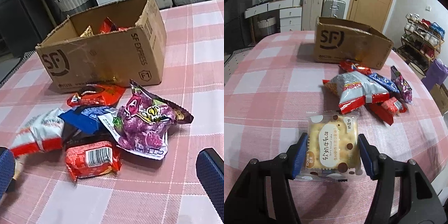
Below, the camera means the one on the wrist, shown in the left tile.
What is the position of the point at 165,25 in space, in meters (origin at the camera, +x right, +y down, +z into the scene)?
(0.152, -0.240, 0.575)

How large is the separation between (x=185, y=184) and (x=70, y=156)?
0.148 m

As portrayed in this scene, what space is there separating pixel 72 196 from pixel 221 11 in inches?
23.01

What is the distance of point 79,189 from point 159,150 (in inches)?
4.45

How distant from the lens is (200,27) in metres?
0.495

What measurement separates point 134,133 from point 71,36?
14.26 inches

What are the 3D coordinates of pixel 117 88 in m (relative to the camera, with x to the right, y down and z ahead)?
(0.010, -0.042, 0.407)

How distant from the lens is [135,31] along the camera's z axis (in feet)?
1.066

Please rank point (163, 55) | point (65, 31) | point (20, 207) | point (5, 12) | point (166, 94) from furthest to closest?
point (5, 12)
point (65, 31)
point (163, 55)
point (166, 94)
point (20, 207)

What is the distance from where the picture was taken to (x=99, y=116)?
29.3 centimetres

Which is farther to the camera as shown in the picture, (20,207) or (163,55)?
(163,55)

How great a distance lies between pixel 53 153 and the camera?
0.344 metres

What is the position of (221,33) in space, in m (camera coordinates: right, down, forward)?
(0.249, -0.171, 0.438)

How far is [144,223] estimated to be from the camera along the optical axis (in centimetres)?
21.5

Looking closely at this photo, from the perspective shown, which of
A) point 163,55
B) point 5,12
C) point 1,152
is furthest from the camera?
point 5,12

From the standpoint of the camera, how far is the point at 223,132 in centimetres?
26.1

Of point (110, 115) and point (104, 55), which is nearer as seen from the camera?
point (110, 115)

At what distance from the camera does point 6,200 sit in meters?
0.296

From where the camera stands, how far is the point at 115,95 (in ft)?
1.270

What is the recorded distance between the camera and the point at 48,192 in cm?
28.7

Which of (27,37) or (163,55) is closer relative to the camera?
(163,55)

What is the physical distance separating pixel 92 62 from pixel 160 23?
0.180m

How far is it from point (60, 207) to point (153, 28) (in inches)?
13.12
